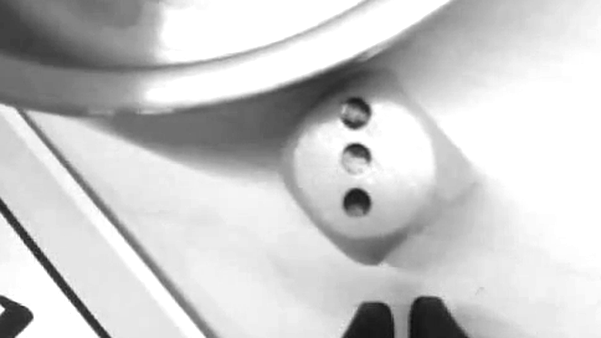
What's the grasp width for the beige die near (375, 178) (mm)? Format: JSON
{"estimate_mm": 28}
